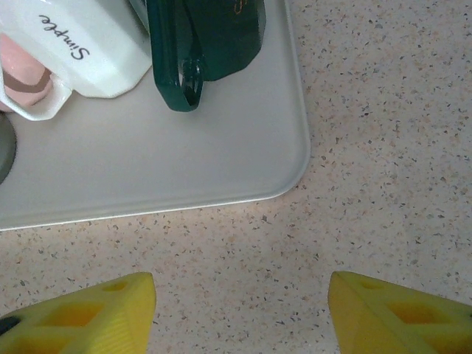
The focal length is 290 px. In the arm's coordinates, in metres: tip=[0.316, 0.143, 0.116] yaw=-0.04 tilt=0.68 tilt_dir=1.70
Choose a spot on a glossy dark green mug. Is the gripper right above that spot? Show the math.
Glossy dark green mug: pixel (214, 37)
Where the gripper would land: (261, 263)
Error right in the picture: about -0.022 m
Error up in the picture: about 0.135 m
Picture right, in the arm's axes = (cos(yaw), sin(yaw)) = (cos(-0.04), sin(-0.04)) = (0.999, -0.040)
Picture up, in the arm's axes = (-sin(yaw), cos(yaw)) = (0.040, 0.999)
Move = error right * picture right + error up * picture up = -0.022 * (0.999, -0.040) + 0.135 * (0.040, 0.999) = (-0.017, 0.136) m
New position = tip + move = (0.316, 0.143) + (-0.017, 0.136) = (0.299, 0.279) m
Distance to move = sqrt((-0.017)^2 + 0.136^2) = 0.137 m
Lined up (within 0.02 m)? 0.137 >= 0.02, so no
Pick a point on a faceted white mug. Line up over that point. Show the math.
Faceted white mug: pixel (81, 51)
Where the gripper would land: (261, 263)
Error right in the picture: about -0.104 m
Error up in the picture: about 0.129 m
Picture right, in the arm's axes = (cos(yaw), sin(yaw)) = (cos(-0.04), sin(-0.04)) = (0.999, -0.040)
Picture up, in the arm's axes = (-sin(yaw), cos(yaw)) = (0.040, 0.999)
Move = error right * picture right + error up * picture up = -0.104 * (0.999, -0.040) + 0.129 * (0.040, 0.999) = (-0.099, 0.133) m
New position = tip + move = (0.316, 0.143) + (-0.099, 0.133) = (0.217, 0.276) m
Distance to move = sqrt((-0.099)^2 + 0.133^2) = 0.166 m
Already lined up (within 0.02 m)? 0.166 >= 0.02, so no
